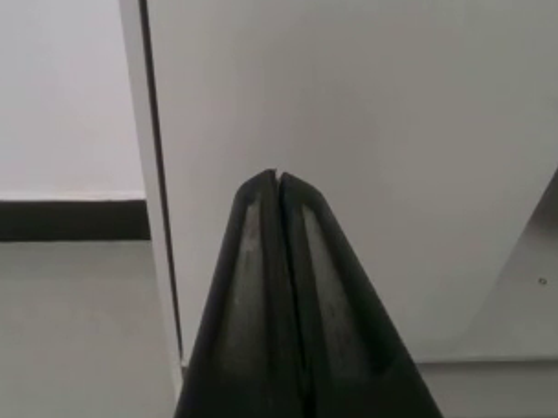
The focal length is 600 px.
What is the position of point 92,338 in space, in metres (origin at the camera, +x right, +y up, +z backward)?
(-0.221, -0.152, -0.693)

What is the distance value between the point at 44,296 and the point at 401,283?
46.7 centimetres

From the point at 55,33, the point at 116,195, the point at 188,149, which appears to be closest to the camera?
the point at 188,149

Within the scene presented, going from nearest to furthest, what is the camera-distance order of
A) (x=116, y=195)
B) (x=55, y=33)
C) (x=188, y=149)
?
1. (x=188, y=149)
2. (x=55, y=33)
3. (x=116, y=195)

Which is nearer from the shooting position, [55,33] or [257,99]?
[257,99]

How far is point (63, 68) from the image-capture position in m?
0.61

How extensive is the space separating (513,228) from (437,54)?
0.528 feet

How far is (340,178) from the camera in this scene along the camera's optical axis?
0.37 metres

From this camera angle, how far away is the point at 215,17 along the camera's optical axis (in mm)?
283

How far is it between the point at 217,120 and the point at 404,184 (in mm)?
126

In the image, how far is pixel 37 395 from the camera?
2.104 feet

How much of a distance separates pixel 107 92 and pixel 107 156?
9.0cm

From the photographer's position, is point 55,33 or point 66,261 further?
point 66,261

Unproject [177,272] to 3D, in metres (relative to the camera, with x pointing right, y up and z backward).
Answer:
(-0.073, -0.044, -0.418)

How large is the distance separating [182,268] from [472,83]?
0.22 metres

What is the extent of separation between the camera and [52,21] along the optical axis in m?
0.57

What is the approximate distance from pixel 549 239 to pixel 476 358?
17.9cm

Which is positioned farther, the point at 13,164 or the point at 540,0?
the point at 13,164

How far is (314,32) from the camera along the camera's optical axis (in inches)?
11.61

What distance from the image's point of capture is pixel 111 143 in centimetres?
68.2

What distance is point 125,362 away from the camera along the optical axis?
676mm

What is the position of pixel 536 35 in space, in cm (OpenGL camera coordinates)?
(12.6, 8.6, -31.3)

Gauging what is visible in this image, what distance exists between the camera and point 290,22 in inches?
11.41
